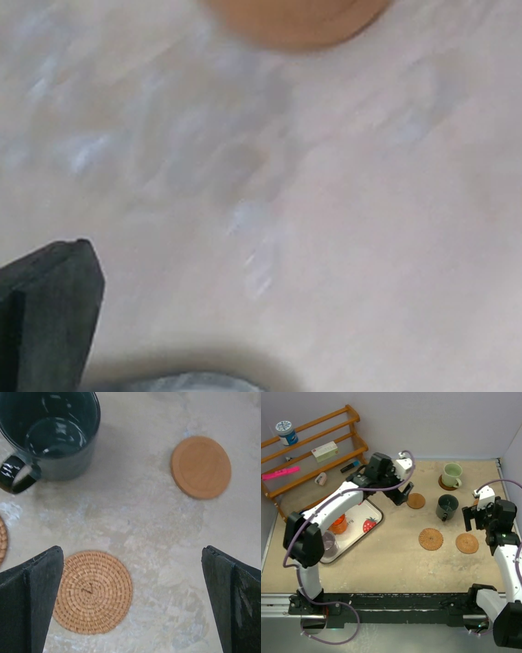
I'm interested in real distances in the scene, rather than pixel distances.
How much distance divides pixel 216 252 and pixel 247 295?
0.021 meters

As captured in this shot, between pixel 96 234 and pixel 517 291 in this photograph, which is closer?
pixel 517 291

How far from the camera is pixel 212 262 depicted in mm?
333

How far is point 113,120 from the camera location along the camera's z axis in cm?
33.7

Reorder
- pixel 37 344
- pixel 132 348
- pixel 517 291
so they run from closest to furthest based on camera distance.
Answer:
pixel 37 344, pixel 517 291, pixel 132 348

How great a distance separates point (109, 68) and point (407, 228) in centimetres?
14.0

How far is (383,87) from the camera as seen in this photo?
1.055ft

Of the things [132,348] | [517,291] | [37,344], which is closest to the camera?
[37,344]

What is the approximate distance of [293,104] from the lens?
1.072 feet

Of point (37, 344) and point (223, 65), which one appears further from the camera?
point (223, 65)

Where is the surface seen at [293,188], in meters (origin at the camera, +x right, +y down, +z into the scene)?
(0.014, -0.003, 0.328)

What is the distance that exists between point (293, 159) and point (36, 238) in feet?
0.362

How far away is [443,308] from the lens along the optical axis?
32.2 centimetres

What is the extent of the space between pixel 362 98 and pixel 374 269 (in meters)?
0.070

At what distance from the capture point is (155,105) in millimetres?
334

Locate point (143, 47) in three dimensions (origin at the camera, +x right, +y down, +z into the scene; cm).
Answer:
(-4.7, -6.2, 33.4)

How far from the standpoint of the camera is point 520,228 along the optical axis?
316mm

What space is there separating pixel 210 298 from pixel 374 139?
9.3 centimetres

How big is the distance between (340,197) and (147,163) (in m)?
0.081

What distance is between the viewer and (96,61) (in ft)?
1.105

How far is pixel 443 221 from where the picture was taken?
320mm

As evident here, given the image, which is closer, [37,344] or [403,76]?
[37,344]

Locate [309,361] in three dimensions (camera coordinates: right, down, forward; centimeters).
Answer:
(2.1, 6.7, 32.9)
